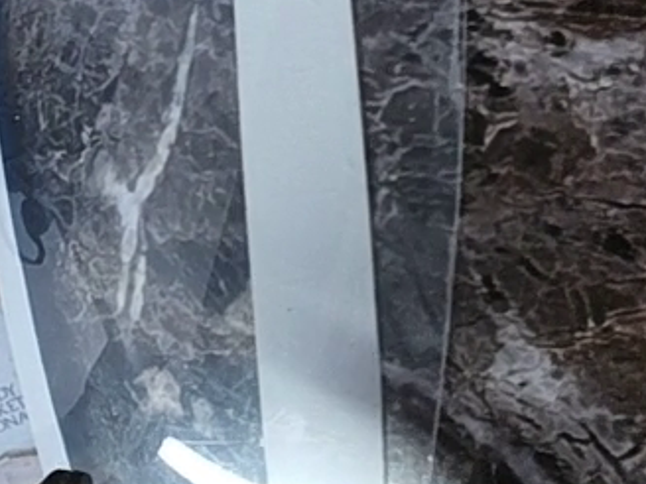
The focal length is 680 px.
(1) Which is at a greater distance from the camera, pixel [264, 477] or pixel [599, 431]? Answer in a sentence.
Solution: Checking pixel [264, 477] against pixel [599, 431], the farther from the camera turns out to be pixel [264, 477].
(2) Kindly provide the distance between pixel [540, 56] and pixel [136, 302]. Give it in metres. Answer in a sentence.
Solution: Pixel [540, 56] and pixel [136, 302] are 0.100 meters apart.
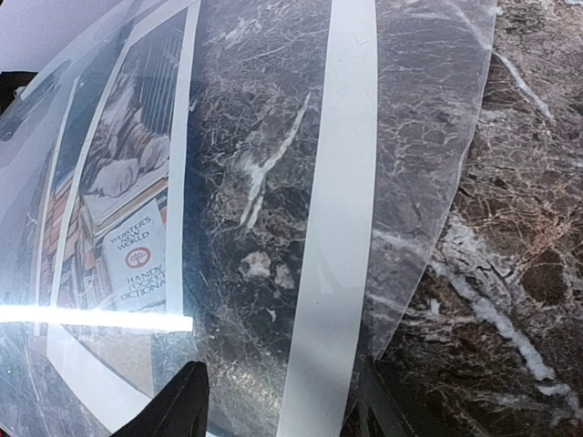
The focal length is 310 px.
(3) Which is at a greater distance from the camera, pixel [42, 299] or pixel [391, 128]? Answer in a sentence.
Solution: Checking pixel [42, 299] against pixel [391, 128], the farther from the camera turns out to be pixel [42, 299].
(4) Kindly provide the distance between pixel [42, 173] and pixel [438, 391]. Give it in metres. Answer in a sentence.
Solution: Pixel [42, 173] and pixel [438, 391] are 0.528 meters apart.
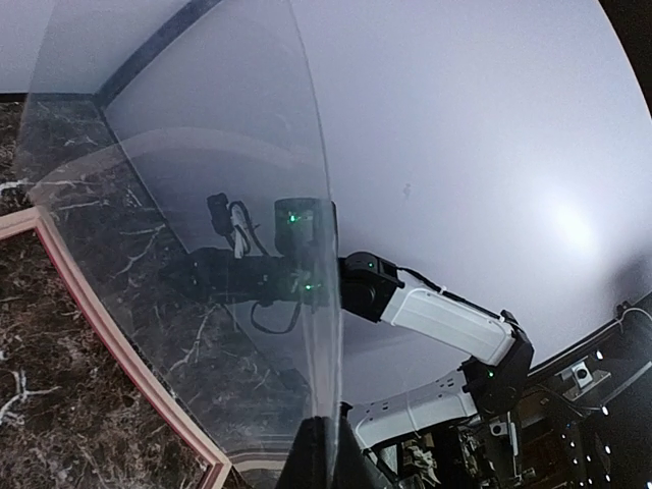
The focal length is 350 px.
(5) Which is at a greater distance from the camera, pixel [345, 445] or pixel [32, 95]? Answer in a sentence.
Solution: Checking pixel [345, 445] against pixel [32, 95], the farther from the camera turns out to be pixel [32, 95].
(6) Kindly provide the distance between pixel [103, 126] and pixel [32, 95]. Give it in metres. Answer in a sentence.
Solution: Pixel [103, 126] and pixel [32, 95] are 0.161 meters apart.
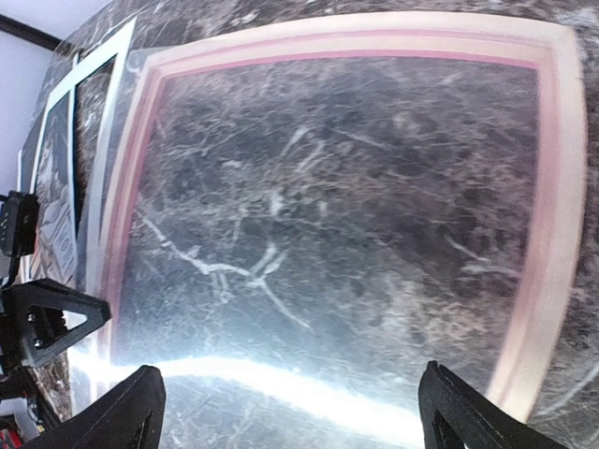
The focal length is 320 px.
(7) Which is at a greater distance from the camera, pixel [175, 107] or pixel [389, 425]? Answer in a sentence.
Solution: Checking pixel [175, 107] against pixel [389, 425], the farther from the camera turns out to be pixel [175, 107].
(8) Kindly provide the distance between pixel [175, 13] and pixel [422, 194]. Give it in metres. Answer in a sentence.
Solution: Pixel [175, 13] and pixel [422, 194] are 0.317 meters apart.
